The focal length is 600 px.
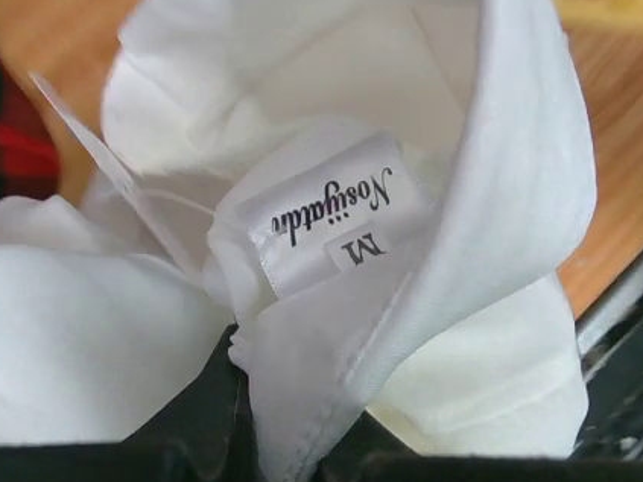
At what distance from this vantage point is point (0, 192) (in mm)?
273

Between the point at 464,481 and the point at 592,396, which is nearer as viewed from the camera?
the point at 464,481

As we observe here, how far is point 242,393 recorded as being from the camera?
100 millimetres

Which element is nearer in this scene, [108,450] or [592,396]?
[108,450]

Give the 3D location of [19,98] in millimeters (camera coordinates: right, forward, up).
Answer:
(-144, 275, 68)

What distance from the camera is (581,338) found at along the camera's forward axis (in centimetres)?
31.2

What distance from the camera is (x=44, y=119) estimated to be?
0.927 feet

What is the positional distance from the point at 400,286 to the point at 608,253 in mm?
273

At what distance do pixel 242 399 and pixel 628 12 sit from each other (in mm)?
325

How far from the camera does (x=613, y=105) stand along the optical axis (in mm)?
326

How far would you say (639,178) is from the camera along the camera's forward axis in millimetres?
324

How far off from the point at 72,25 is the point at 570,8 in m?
0.26

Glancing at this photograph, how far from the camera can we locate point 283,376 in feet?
0.30

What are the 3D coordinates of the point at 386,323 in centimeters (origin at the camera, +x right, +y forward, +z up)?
(0.9, 8.0, -1.1)

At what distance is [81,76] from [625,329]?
0.998 ft

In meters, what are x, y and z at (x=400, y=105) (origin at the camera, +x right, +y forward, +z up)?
(0.020, 0.158, 0.035)

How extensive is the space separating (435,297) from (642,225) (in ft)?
0.93

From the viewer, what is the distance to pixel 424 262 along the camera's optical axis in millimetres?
82

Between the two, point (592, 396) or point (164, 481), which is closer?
point (164, 481)

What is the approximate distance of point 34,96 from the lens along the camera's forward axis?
28.3cm
